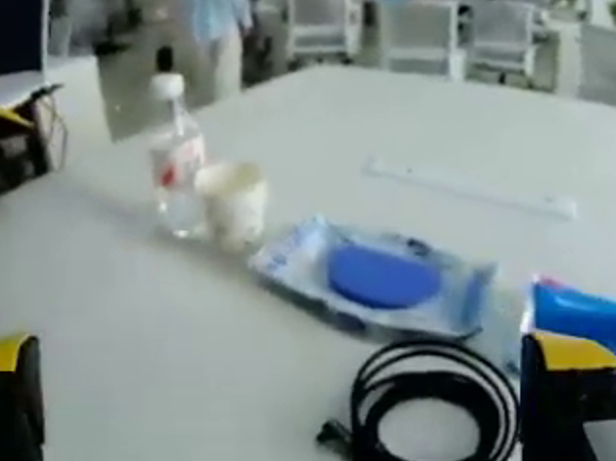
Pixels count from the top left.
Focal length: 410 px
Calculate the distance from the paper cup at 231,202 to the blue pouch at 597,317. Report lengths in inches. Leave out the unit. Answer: 13.1
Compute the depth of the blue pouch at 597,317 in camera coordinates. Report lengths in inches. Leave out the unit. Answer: 10.4
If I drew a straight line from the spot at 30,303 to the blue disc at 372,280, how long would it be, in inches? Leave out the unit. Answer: 13.1
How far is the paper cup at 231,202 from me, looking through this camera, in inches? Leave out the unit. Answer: 14.8
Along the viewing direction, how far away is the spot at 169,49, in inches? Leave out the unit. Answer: 174.6
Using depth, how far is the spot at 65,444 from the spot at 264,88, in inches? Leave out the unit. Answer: 35.9
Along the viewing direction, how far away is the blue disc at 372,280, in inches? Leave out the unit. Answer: 14.3
